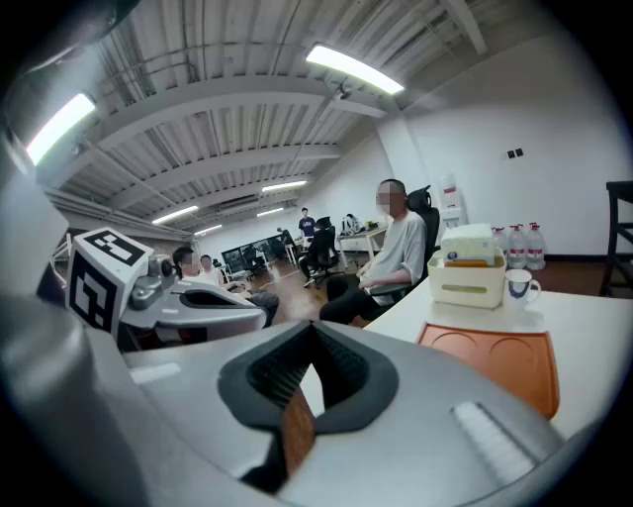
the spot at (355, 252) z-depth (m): 3.91
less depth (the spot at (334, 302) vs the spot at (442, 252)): spot at (442, 252)
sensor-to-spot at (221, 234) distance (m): 4.33
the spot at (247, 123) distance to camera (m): 1.74
